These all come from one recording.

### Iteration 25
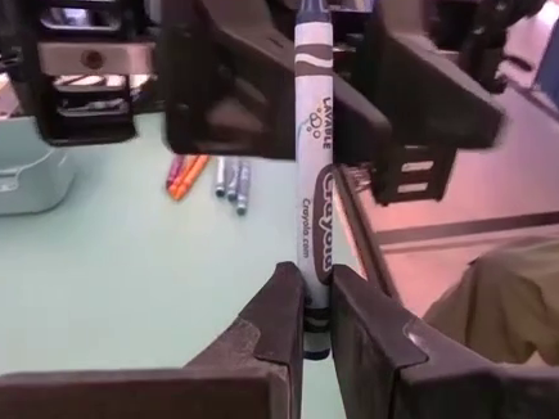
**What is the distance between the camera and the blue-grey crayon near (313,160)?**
3.9 inches

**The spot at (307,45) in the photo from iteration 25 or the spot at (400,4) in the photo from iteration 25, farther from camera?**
the spot at (400,4) in the photo from iteration 25

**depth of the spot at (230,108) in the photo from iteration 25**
6.0 inches


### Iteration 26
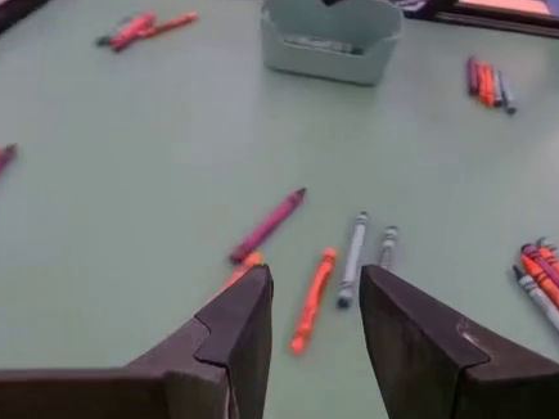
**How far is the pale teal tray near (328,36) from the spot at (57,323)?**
17.2 inches

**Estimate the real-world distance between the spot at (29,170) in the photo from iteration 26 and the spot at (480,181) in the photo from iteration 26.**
15.7 inches

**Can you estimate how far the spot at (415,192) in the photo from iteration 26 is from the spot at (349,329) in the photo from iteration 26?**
6.1 inches

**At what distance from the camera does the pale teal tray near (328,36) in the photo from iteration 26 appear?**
20.5 inches

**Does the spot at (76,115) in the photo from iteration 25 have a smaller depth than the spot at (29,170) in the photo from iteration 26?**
yes

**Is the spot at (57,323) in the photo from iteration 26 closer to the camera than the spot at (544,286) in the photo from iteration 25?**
yes

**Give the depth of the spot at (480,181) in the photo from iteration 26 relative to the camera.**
15.3 inches

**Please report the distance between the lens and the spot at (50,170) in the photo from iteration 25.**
16.0 inches

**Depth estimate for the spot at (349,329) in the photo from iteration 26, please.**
11.0 inches

